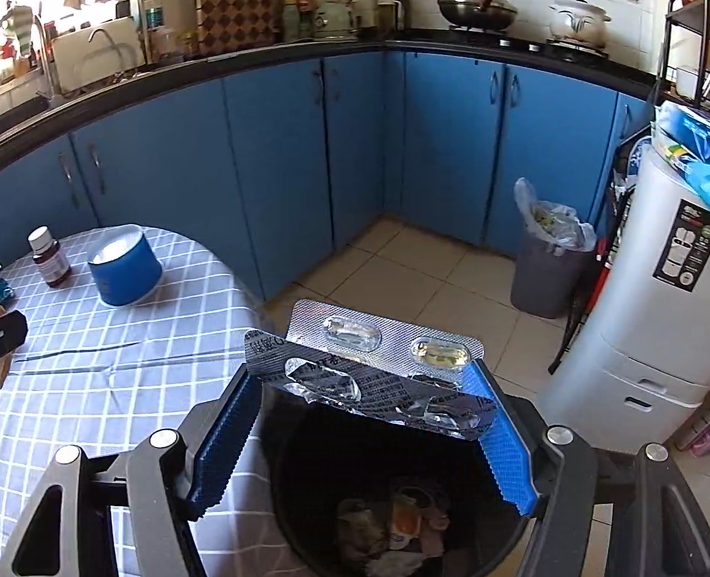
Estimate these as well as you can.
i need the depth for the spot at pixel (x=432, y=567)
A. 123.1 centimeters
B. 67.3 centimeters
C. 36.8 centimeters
C
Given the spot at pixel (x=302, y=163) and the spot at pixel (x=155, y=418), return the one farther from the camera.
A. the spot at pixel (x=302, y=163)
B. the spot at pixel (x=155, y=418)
A
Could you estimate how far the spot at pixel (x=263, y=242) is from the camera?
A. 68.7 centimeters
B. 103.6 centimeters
B
